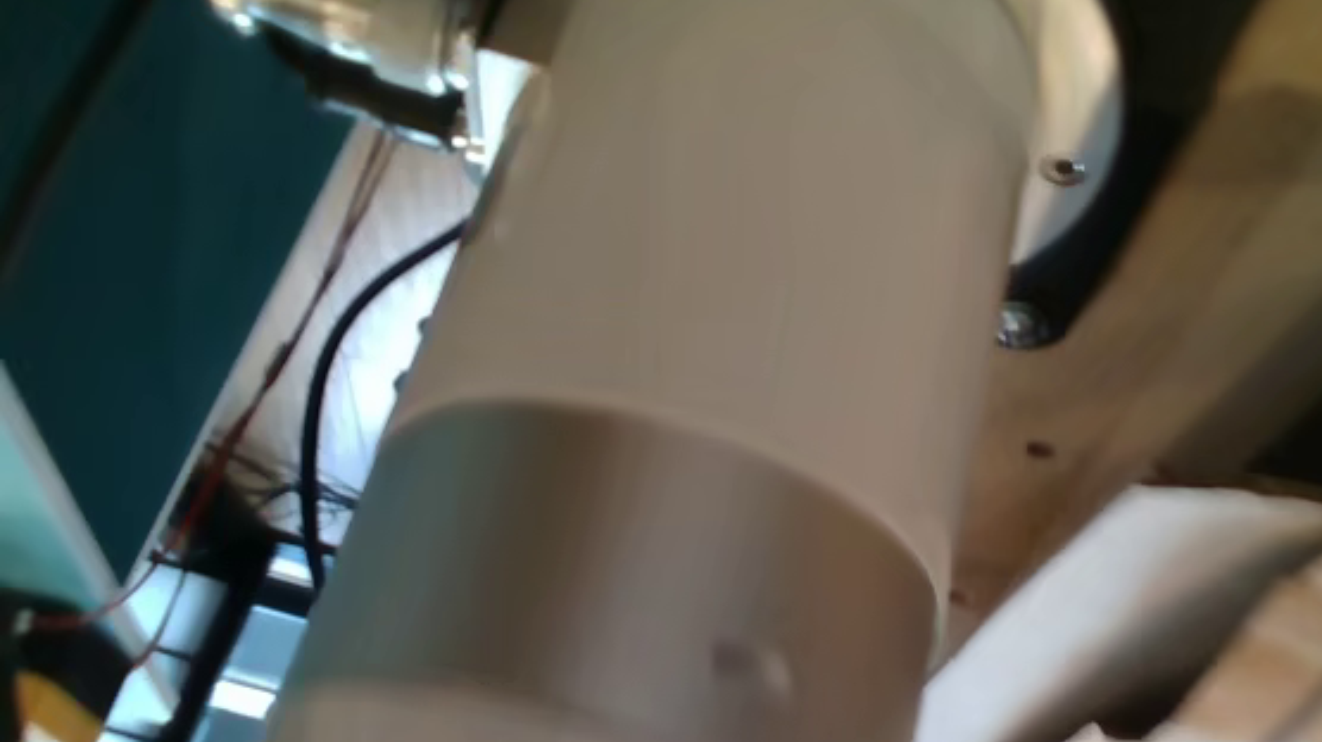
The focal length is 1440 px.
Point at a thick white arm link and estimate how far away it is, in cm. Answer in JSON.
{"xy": [617, 643], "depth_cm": 17.4}
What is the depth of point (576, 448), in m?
0.18
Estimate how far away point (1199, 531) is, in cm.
26.0
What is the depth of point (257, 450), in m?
2.31
